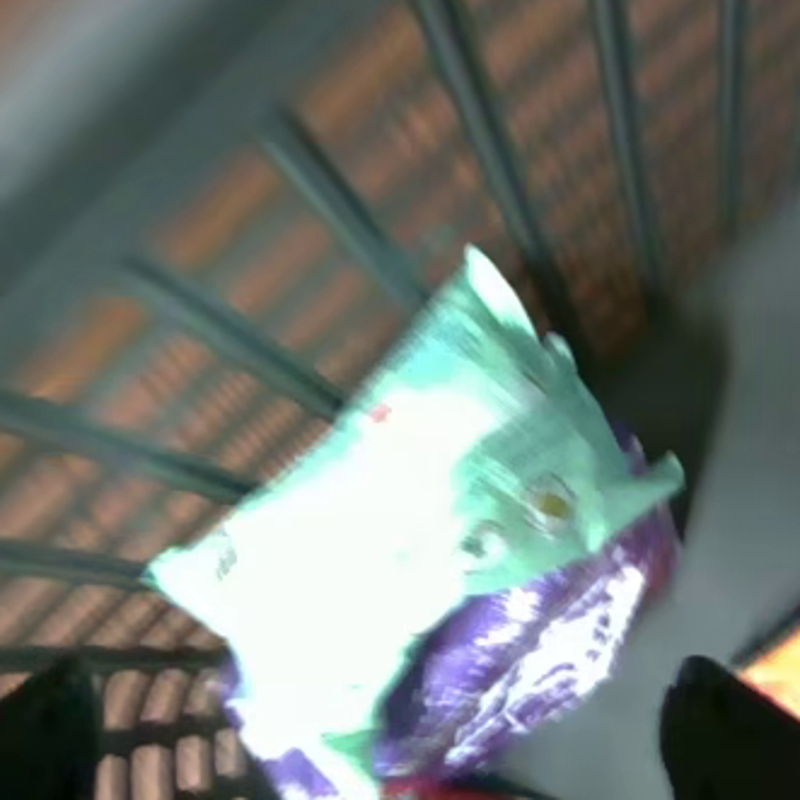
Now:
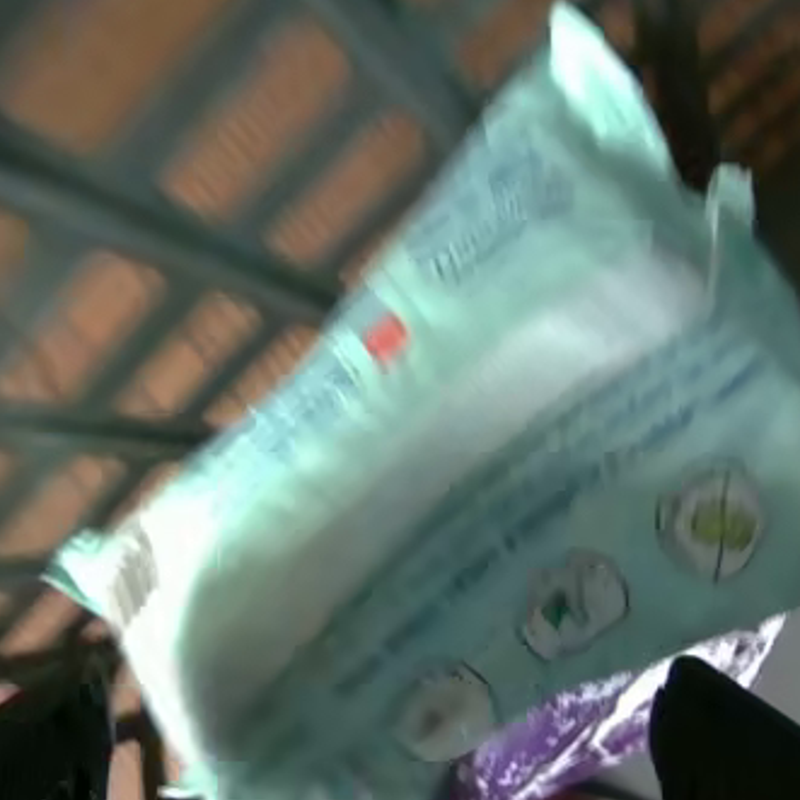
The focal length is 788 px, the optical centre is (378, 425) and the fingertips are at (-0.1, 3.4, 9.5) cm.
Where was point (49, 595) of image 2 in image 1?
[132, 604]
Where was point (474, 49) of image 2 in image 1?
[428, 267]
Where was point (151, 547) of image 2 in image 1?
[231, 539]
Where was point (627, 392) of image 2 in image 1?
[503, 441]
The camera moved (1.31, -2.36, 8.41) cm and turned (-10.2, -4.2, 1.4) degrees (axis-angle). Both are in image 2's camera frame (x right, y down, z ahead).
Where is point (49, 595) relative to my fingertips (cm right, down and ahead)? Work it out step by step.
Same point in image 1: (132, 604)
Lens distortion: small
Without the rotation = (132, 604) rotated by (10.2, 4.2, -1.4) degrees = (202, 464)
Parallax in x = 202 − 49 = 153 px
Pixels from centre = 202 − 378 = -176 px
Depth = (focal length × move right − pixels from centre × move ahead) / parallax = (788 × 1.31 − (-176) × 8.41) / 153 = (1032.28 − (-1480.16)) / 153 = 2512.44 / 153 = 16.4 cm
Right of the camera = (x − centre x) × depth / focal length = (49 − 378) × 16.4 / 788 = -6.8 cm
Down from the camera = (y − centre y) × depth / focal length = (595 − 425) × 16.4 / 788 = 3.5 cm
From the fingertips = (right, down, depth) − fingertips = (-6.8, 3.5, 16.4) − (-0.1, 3.4, 9.5) = (-6.7, 0.1, 6.9) cm
Would closing now pinch that exact spot? no
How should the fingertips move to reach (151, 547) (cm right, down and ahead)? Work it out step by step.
Same point in image 1: (231, 539)
Lens distortion: small
Without the rotation = (231, 539) rotated by (10.2, 4.2, -1.4) degrees = (292, 400)
Parallax in y = 400 − 547 = -147 px
Pixels from centre = 400 − 425 = -25 px
Depth = (focal length × move down − pixels from centre × move ahead) / parallax = (788 × (-2.36) − (-25) × 8.41) / (-147) = (-1859.68 − (-210.25)) / (-147) = -1649.43 / (-147) = 11.2 cm
Right of the camera = (x − centre x) × depth / focal length = (151 − 378) × 11.2 / 788 = -3.2 cm
Down from the camera = (y − centre y) × depth / focal length = (547 − 425) × 11.2 / 788 = 1.7 cm
From the fingertips = (right, down, depth) − fingertips = (-3.2, 1.7, 11.2) − (-0.1, 3.4, 9.5) = (-3.1, -1.7, 1.7) cm
Would closing now pinch that exact spot? no
